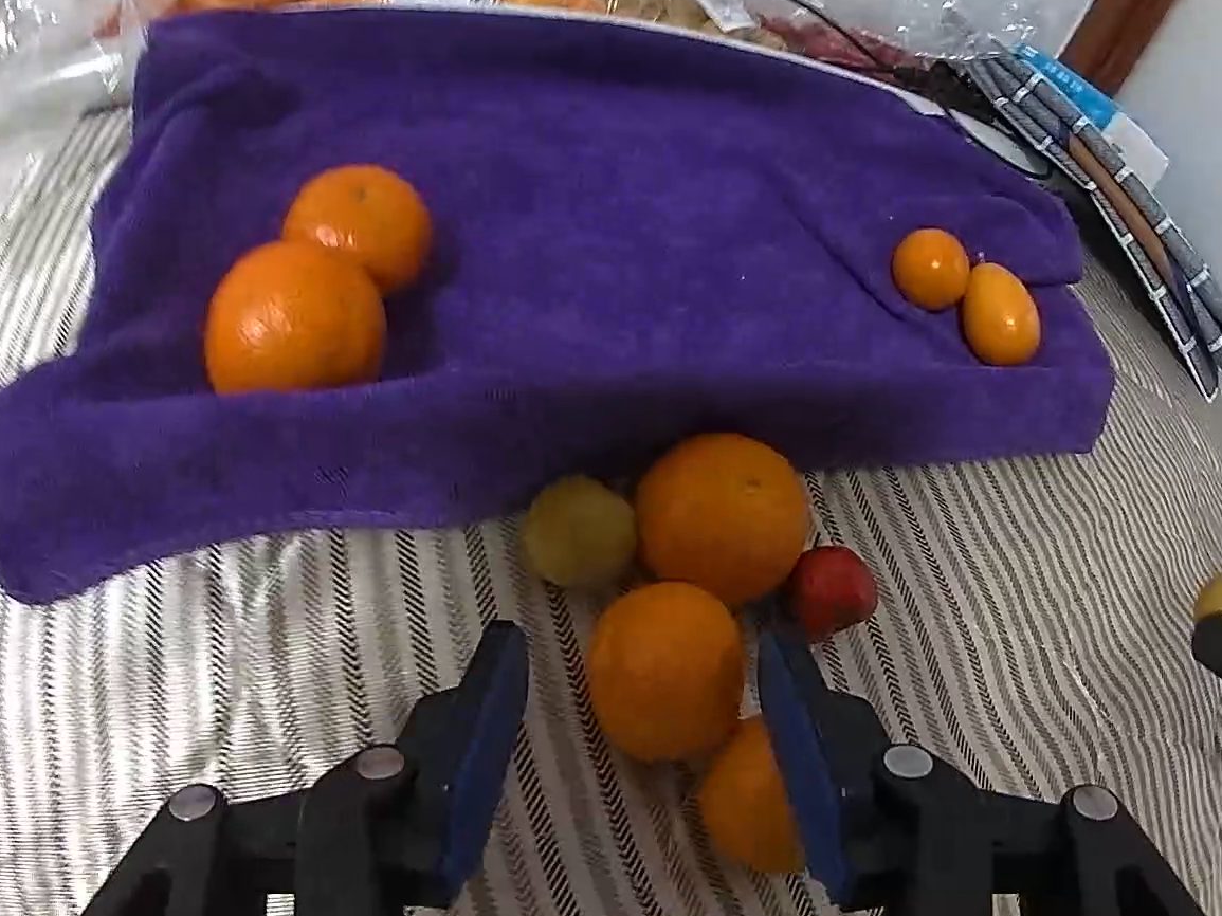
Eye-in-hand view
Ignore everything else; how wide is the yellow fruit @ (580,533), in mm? 24 mm.
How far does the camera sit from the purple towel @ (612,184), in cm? 22.4 cm.
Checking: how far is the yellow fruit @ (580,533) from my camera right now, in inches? 5.2 in.
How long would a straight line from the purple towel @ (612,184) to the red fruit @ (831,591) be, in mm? 166 mm.
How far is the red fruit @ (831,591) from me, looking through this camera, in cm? 14.1 cm.
